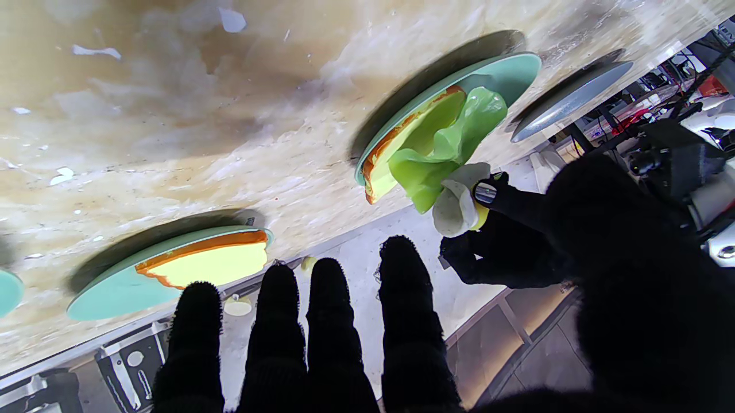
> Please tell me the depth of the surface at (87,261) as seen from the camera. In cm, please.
23.4 centimetres
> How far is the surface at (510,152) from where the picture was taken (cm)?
79.3 centimetres
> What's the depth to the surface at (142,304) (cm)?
34.5 centimetres
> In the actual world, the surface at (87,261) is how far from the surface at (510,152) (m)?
0.837 metres
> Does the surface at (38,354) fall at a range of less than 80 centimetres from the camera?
Yes
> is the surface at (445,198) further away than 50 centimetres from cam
No
